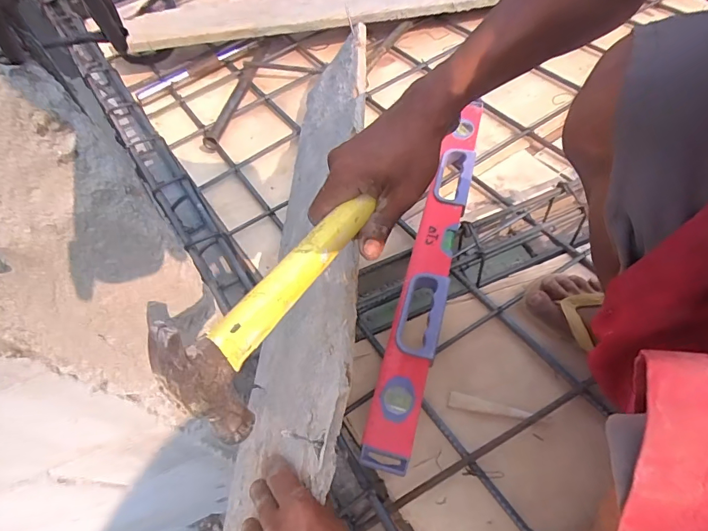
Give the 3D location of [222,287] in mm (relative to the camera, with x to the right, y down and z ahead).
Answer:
(-227, 37, 729)

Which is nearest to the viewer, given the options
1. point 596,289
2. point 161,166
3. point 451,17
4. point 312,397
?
point 312,397

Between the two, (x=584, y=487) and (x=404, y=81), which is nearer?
(x=584, y=487)

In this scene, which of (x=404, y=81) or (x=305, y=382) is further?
(x=404, y=81)

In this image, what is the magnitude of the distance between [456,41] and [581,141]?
92.1 cm

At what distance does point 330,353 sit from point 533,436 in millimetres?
306

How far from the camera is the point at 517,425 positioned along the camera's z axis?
502mm

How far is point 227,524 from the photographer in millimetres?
384

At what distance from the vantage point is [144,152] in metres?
0.925

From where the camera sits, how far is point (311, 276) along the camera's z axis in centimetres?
28.1

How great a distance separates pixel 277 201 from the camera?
73.5 centimetres

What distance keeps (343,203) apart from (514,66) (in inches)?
6.86

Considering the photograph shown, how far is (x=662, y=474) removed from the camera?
103 mm

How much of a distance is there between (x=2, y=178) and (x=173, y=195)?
701mm

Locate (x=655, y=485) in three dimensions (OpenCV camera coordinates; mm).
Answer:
(74, 54, 104)

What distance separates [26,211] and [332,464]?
253 mm

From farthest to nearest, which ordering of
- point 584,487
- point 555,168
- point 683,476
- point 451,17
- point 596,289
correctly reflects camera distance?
1. point 451,17
2. point 555,168
3. point 596,289
4. point 584,487
5. point 683,476

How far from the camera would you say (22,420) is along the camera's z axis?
1.267 ft

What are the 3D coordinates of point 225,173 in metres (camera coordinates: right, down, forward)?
(-0.239, -0.171, 0.787)

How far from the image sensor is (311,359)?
385 mm

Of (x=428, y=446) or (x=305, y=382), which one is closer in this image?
(x=305, y=382)

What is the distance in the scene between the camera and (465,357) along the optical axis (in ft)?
1.868

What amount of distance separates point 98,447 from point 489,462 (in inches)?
17.96
